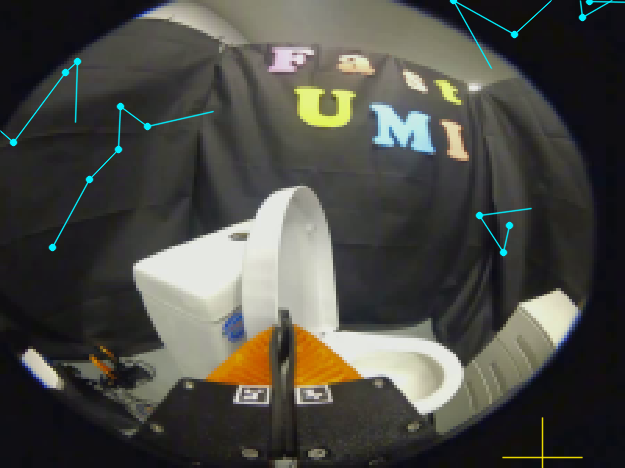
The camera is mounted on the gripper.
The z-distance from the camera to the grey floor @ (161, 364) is 67.1 cm.
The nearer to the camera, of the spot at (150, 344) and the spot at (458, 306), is the spot at (150, 344).
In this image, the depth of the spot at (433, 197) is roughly 105.4 cm.
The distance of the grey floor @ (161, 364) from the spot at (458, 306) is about 188.0 cm.
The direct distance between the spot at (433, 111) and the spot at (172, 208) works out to 165.2 cm.
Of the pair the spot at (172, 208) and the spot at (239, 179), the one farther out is the spot at (239, 179).
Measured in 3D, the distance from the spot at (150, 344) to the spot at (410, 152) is 191.6 cm.
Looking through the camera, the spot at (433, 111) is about 90.8 cm away.
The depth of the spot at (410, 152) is 100.1 cm.
